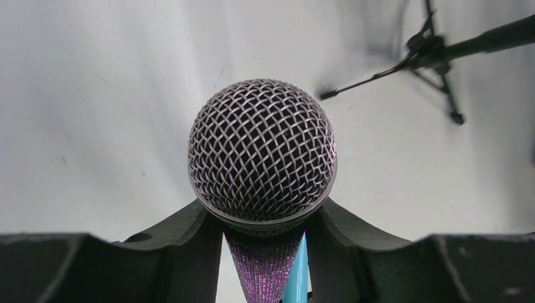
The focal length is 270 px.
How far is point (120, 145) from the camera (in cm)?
31.0
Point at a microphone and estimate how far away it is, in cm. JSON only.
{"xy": [262, 145], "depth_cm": 7.5}
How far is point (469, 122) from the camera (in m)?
0.367
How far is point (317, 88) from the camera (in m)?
0.332
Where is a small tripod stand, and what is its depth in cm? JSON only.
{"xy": [429, 55], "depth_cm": 27.7}
